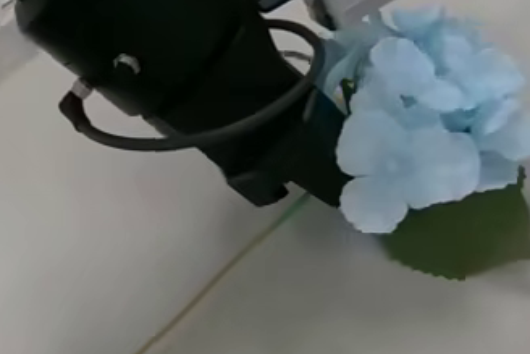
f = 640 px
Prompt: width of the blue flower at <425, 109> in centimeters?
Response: Approx. 9.2 centimeters.

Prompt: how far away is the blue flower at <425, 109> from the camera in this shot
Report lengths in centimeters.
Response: Approx. 29.7 centimeters.

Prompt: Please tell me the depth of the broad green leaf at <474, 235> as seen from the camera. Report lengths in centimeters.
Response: Approx. 34.3 centimeters.

